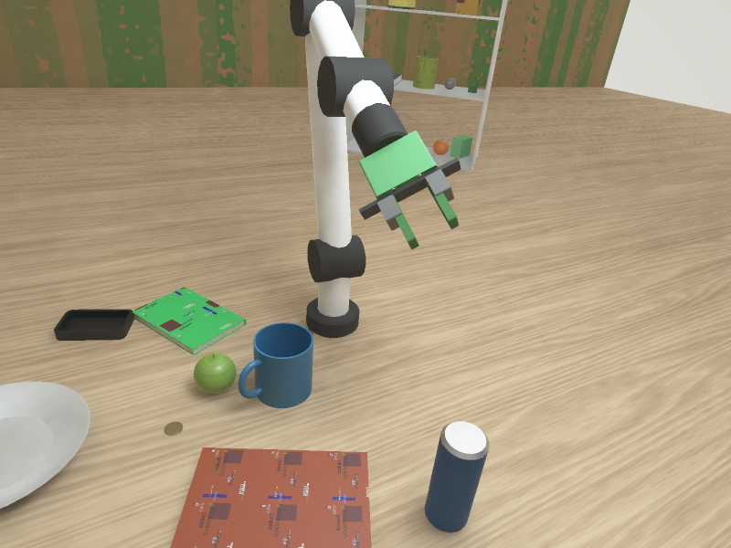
From the tray at x=94, y=324 to the can at x=455, y=475 it is 67.7 cm.
When the can at x=455, y=475 and the tray at x=94, y=324 are compared by camera distance, the farther is the tray.
The distance from the camera to the spot at pixel x=479, y=447 comes out to 51.6 cm.
Going straight from the book at x=188, y=320 to the coin at x=173, y=428 covers 24.7 cm.
In this image, the depth of the book at x=188, y=320 is roughly 87.2 cm.
How much farther the spot at pixel x=358, y=357 is than the coin at x=173, y=428 from the camera: 16.9 cm.
The spot at pixel x=335, y=280 appears at a camera distance of 84.2 cm.
The photo places the spot at pixel x=363, y=521 at a depth of 55.9 cm.
